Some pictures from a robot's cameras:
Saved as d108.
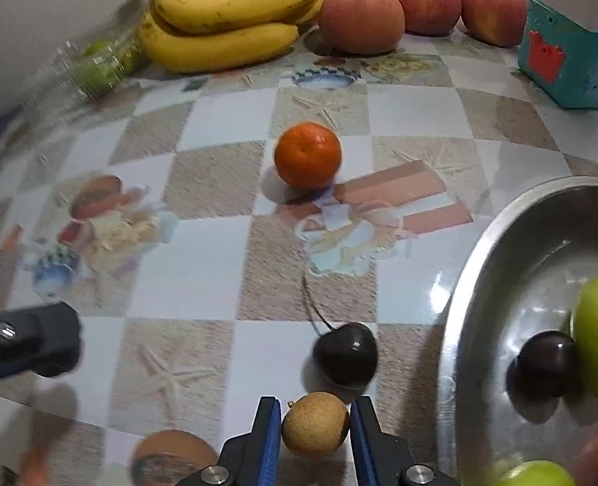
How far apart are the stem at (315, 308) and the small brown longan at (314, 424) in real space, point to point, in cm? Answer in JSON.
{"estimate_cm": 6.3}
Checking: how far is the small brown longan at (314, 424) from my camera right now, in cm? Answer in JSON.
{"estimate_cm": 10.8}
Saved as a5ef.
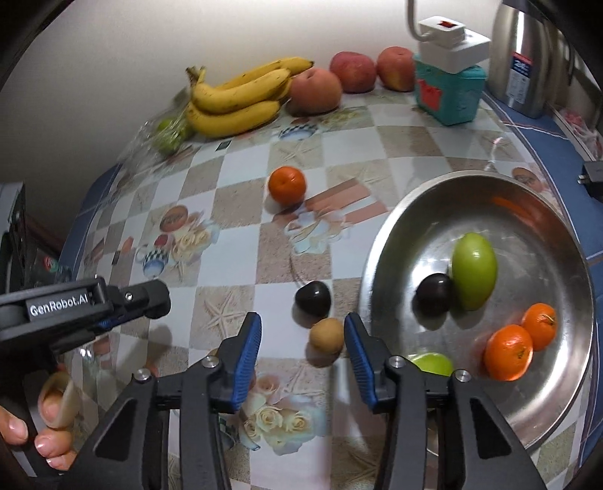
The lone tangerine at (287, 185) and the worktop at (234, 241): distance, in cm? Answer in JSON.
{"estimate_cm": 7.7}
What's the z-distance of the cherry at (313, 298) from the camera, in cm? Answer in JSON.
{"estimate_cm": 16.1}
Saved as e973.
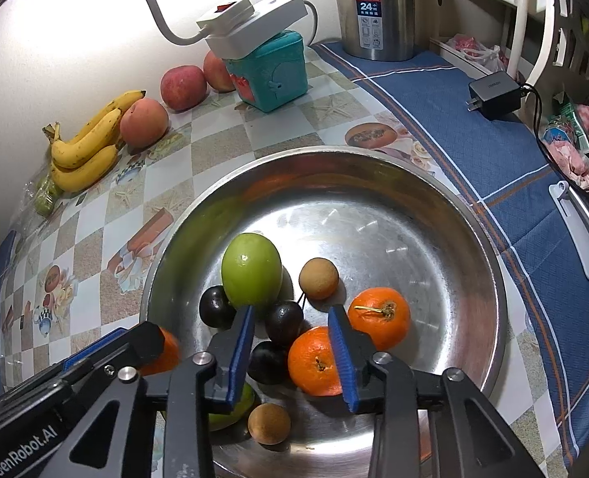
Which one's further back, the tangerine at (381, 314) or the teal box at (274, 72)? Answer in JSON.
{"estimate": "teal box"}
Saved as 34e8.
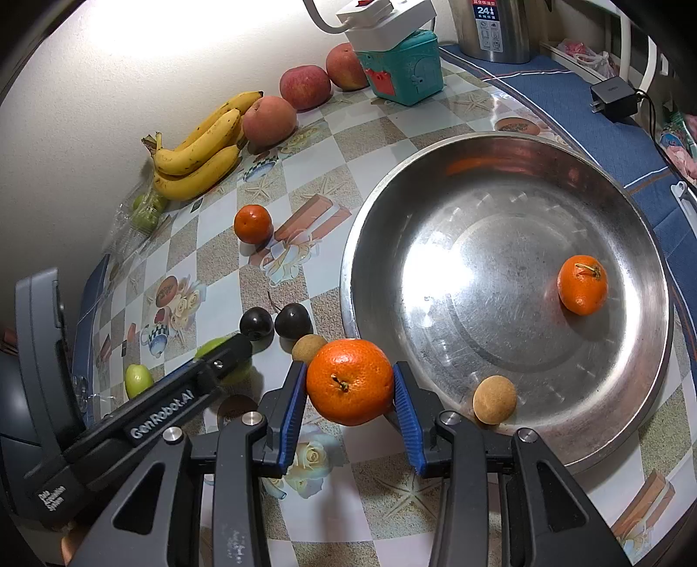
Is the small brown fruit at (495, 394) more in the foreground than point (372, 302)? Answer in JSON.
{"estimate": true}
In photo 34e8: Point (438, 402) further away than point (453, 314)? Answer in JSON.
{"estimate": false}
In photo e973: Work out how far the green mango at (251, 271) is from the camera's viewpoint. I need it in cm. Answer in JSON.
{"estimate_cm": 14.4}
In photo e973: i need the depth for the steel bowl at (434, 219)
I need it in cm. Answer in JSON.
{"estimate_cm": 15.8}
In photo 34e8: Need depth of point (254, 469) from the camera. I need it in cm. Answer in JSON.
{"estimate_cm": 6.0}
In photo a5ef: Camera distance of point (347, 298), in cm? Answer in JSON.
{"estimate_cm": 17.2}
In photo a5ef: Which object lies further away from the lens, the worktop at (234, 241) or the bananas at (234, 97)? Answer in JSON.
{"estimate": "bananas"}
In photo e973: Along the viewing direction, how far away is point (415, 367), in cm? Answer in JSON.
{"estimate_cm": 13.0}
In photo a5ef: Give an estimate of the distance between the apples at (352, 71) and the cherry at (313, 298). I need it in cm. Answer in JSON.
{"estimate_cm": 32.0}
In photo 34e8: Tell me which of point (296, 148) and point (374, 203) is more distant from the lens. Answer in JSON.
{"estimate": "point (296, 148)"}
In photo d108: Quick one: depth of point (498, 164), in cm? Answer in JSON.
{"estimate_cm": 19.4}
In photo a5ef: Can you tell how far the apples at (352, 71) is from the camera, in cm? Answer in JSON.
{"estimate_cm": 24.8}
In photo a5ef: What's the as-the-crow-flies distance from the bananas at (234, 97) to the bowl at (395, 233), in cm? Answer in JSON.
{"estimate_cm": 28.7}
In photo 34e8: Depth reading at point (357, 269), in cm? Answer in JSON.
{"estimate_cm": 16.3}
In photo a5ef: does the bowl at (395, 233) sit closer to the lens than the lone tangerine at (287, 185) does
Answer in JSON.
{"estimate": true}
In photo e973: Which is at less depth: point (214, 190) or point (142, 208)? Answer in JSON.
{"estimate": "point (214, 190)"}
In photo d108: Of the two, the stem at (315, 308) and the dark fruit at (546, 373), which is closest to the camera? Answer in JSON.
{"estimate": "dark fruit"}
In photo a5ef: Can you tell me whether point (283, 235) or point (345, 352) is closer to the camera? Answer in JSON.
{"estimate": "point (345, 352)"}
